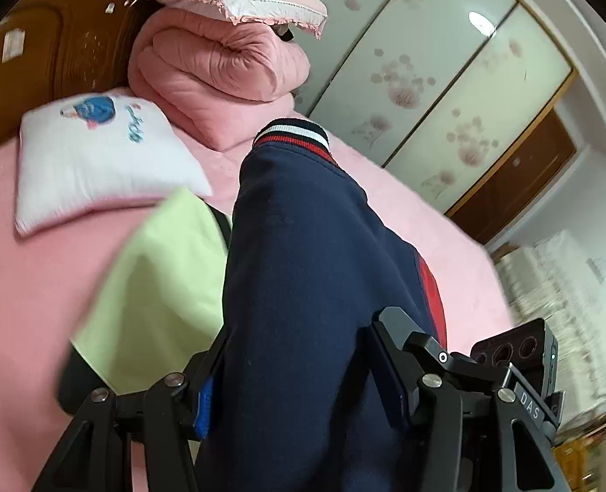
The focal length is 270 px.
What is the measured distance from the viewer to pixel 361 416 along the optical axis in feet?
0.267

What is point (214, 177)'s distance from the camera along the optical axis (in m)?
0.649

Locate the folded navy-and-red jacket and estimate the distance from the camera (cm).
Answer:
(310, 270), 10.4 cm

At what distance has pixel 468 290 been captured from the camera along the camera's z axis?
101.9 cm

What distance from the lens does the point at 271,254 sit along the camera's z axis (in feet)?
0.343

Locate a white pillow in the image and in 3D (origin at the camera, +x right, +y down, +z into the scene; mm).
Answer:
[96,161], at (-335, -143, 328)

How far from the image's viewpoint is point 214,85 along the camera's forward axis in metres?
0.649

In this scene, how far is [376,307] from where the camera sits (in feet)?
0.384

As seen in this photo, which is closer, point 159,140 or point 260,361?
point 260,361

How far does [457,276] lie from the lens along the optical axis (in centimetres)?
103.3

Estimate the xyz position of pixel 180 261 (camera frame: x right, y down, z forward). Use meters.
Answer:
(-0.143, 0.017, 0.292)

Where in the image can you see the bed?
[18,270]

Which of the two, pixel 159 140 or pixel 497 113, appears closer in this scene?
pixel 159 140

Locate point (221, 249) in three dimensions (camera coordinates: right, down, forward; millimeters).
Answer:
(-107, 4, 341)

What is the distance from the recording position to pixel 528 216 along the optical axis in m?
2.270

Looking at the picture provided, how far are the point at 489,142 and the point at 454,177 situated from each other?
440mm

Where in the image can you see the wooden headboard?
(61, 44)

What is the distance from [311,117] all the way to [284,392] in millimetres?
2116

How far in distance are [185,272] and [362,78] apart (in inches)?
74.69

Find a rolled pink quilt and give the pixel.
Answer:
(214, 66)

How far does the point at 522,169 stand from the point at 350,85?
6.817ft

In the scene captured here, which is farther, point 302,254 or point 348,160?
point 348,160
